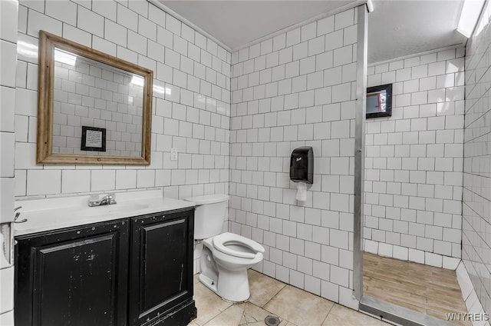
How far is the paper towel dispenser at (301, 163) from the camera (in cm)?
213.7
